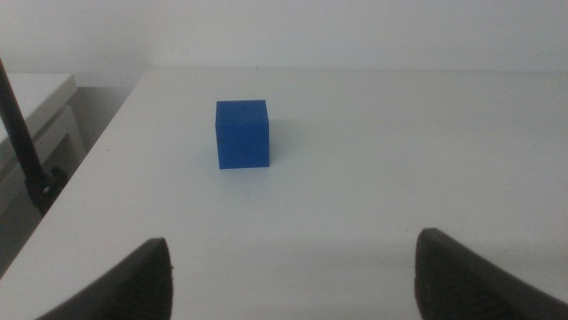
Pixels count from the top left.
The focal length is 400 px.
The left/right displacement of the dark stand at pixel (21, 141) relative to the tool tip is 28 cm to the left.
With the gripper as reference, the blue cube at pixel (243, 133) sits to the left.
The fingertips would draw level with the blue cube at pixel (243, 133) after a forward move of 26 cm.
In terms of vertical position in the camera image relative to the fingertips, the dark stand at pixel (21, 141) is further up.
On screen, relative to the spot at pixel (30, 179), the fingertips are lower.
